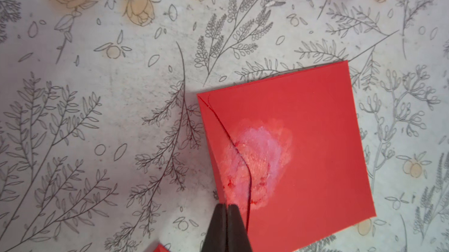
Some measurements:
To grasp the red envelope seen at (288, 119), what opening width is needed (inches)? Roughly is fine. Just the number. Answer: 4
